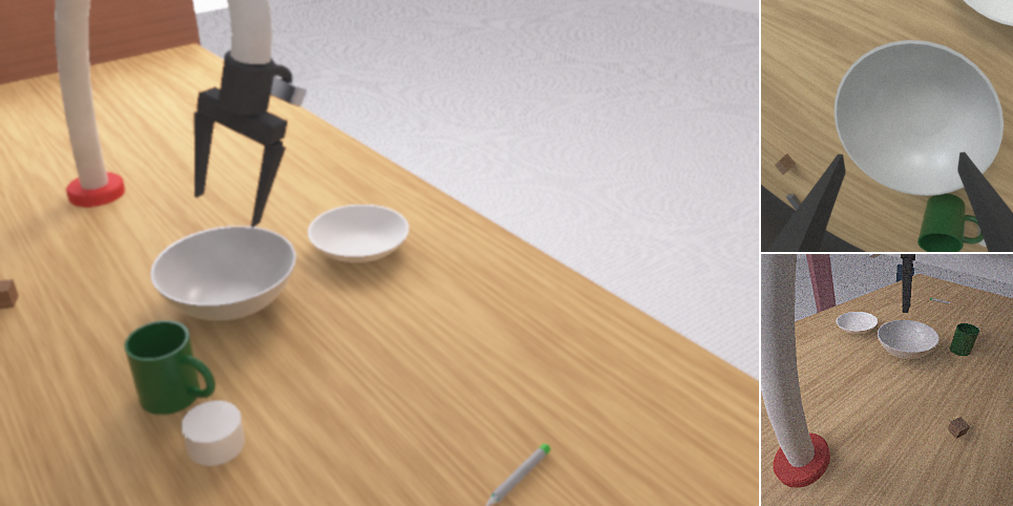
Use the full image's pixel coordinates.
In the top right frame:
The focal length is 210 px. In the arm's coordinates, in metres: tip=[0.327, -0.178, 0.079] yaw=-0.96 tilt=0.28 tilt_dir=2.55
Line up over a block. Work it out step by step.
Block: at (793, 200)
Where the gripper would land: (926, 100)
Offset right in the picture ≈ -0.296 m
Offset up in the picture ≈ -0.262 m
Picture right, in the arm's axes = (cos(yaw), sin(yaw)) = (cos(-0.96), sin(-0.96)) = (0.574, -0.819)
Picture up, in the arm's axes = (-sin(yaw), cos(yaw)) = (0.819, 0.574)
Move = offset right · picture right + offset up · picture up = -0.296 · (0.574, -0.819) + (-0.262) · (0.819, 0.574) = (-0.384, 0.092) m
Target = tip + move = (0.327, -0.178) + (-0.384, 0.092) = (-0.057, -0.086) m
Distance to move = √((-0.384)² + 0.092²) = 0.395 m
Lined up before moving (within 0.02 m)? 0.395 ≥ 0.02, so no
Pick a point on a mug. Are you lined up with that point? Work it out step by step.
Mug: at (945, 221)
Where the gripper would land: (926, 100)
Offset right in the picture ≈ 0.043 m
Offset up in the picture ≈ -0.152 m
Picture right, in the arm's axes = (cos(yaw), sin(yaw)) = (cos(-0.96), sin(-0.96)) = (0.574, -0.819)
Picture up, in the arm's axes = (-sin(yaw), cos(yaw)) = (0.819, 0.574)
Move = offset right · picture right + offset up · picture up = 0.043 · (0.574, -0.819) + (-0.152) · (0.819, 0.574) = (-0.100, -0.122) m
Target = tip + move = (0.327, -0.178) + (-0.100, -0.122) = (0.227, -0.300) m
Distance to move = √((-0.100)² + (-0.122)²) = 0.158 m
Lined up (within 0.02 m)? 0.158 ≥ 0.02, so no
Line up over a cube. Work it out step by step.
Cube: at (785, 164)
Where the gripper would land: (926, 100)
Offset right in the picture ≈ -0.260 m
Offset up in the picture ≈ -0.138 m
Picture right, in the arm's axes = (cos(yaw), sin(yaw)) = (cos(-0.96), sin(-0.96)) = (0.574, -0.819)
Picture up, in the arm's axes = (-sin(yaw), cos(yaw)) = (0.819, 0.574)
Move = offset right · picture right + offset up · picture up = -0.260 · (0.574, -0.819) + (-0.138) · (0.819, 0.574) = (-0.262, 0.134) m
Target = tip + move = (0.327, -0.178) + (-0.262, 0.134) = (0.065, -0.044) m
Distance to move = √((-0.262)² + 0.134²) = 0.294 m
Lined up before moving (within 0.02 m)? 0.294 ≥ 0.02, so no
